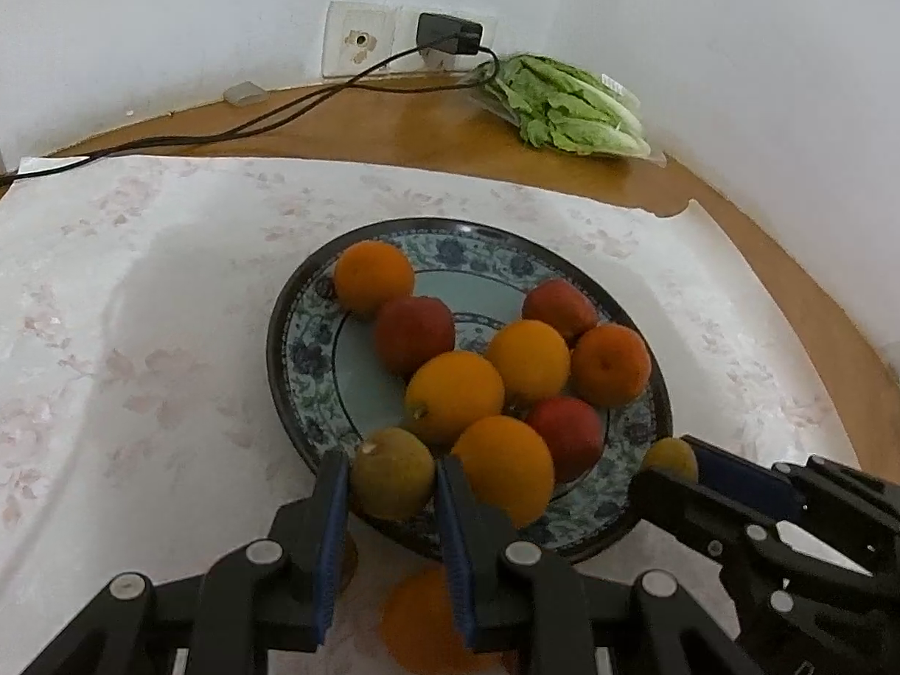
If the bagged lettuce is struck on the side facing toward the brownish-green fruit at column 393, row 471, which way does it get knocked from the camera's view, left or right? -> Right.
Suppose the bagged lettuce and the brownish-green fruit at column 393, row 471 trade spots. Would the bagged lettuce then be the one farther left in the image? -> Yes.
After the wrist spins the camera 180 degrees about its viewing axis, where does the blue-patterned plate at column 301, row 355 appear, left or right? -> Right.
